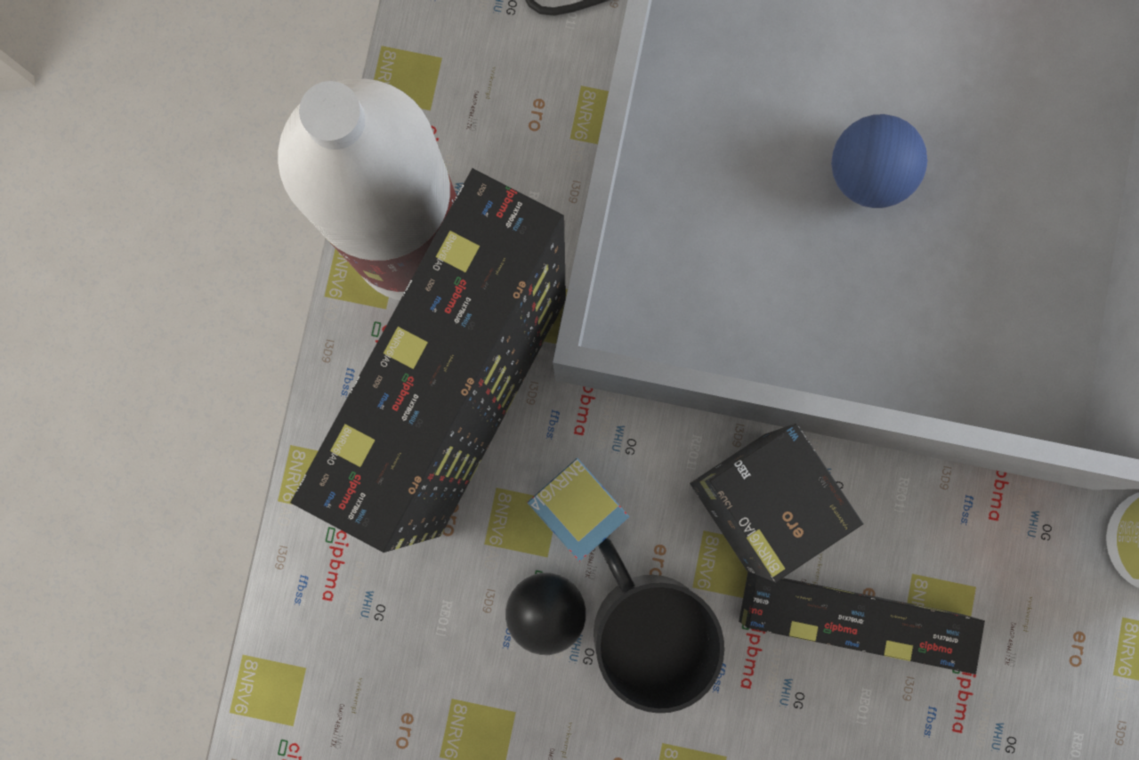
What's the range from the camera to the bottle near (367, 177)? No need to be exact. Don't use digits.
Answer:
Six hundred forty-three millimetres
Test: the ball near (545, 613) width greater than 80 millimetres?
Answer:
No
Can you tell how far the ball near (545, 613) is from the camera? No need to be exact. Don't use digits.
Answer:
Eight hundred twenty-nine millimetres
